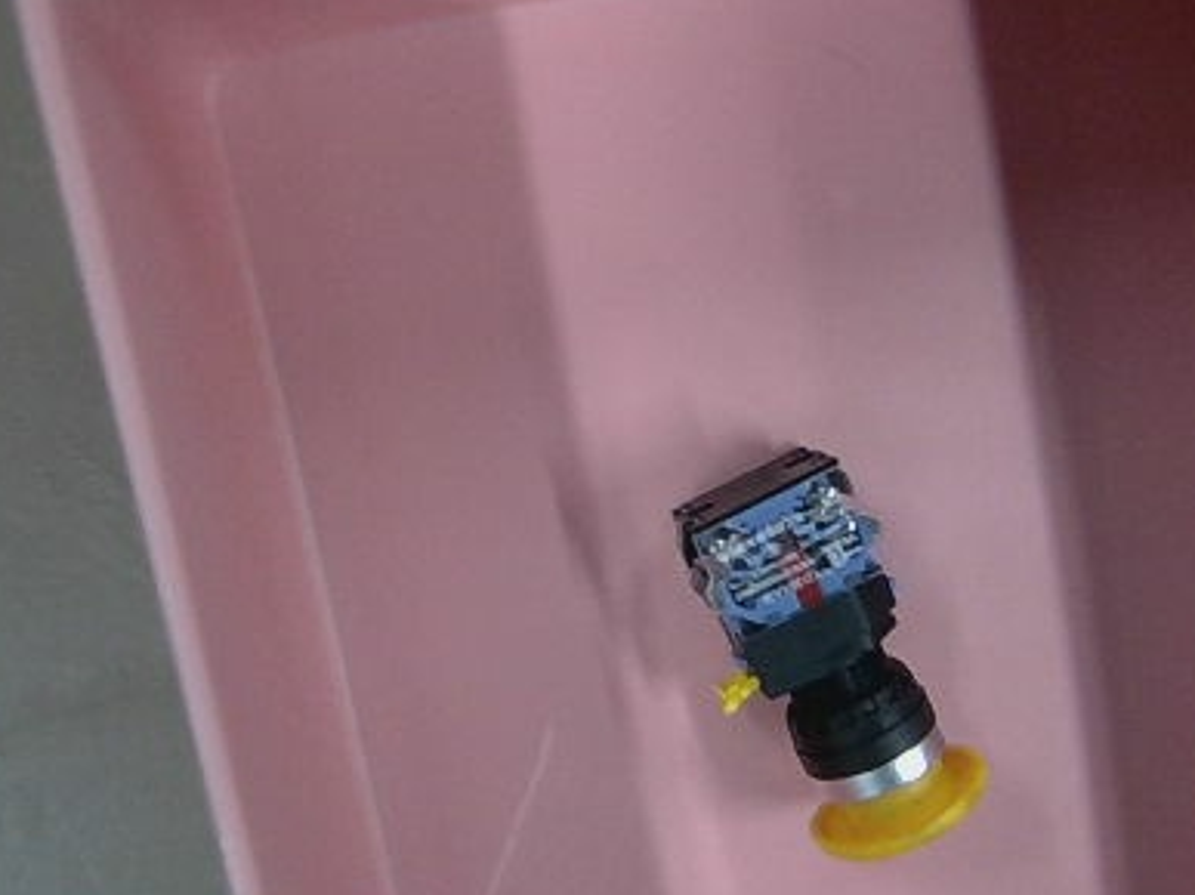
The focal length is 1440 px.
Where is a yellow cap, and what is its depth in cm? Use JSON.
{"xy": [878, 828], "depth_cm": 28.4}
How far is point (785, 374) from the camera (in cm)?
30.2
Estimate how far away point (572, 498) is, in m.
0.30
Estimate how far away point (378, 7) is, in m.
0.26
